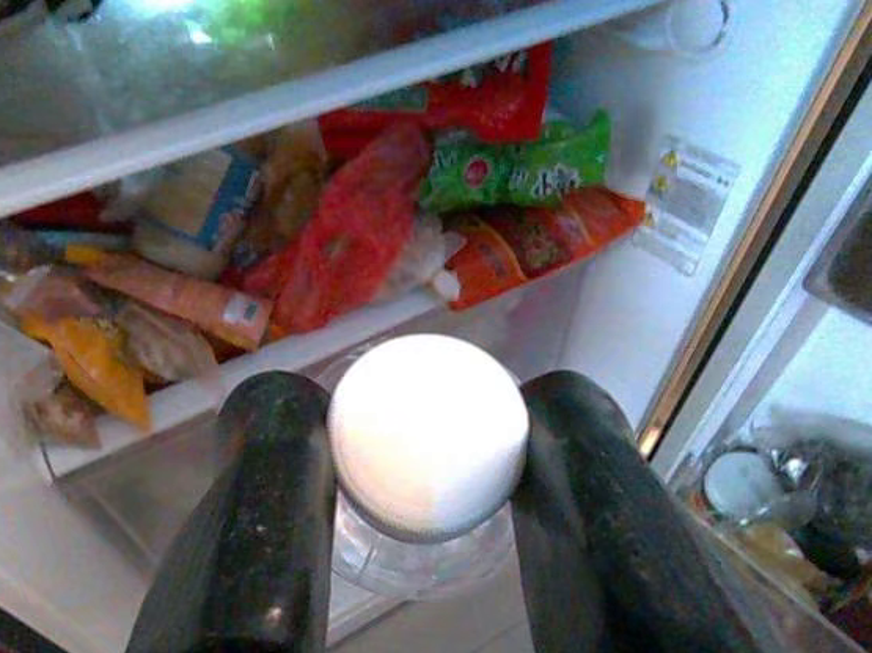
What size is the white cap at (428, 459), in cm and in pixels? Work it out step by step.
True span ~ 2.9 cm
Opposite edges: (428, 335), (428, 540)
Apparent span = 540 - 335 = 205 px
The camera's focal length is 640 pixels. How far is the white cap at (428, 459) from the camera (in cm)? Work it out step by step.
Depth = focal length * true span / apparent span = 640 * 2.9 / 205 = 9.1 cm
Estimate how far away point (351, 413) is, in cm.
8.7
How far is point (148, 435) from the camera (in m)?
0.523
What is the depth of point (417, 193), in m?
0.518
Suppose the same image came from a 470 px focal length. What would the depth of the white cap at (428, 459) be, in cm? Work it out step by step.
Depth = focal length * true span / apparent span = 470 * 2.9 / 205 = 6.6 cm
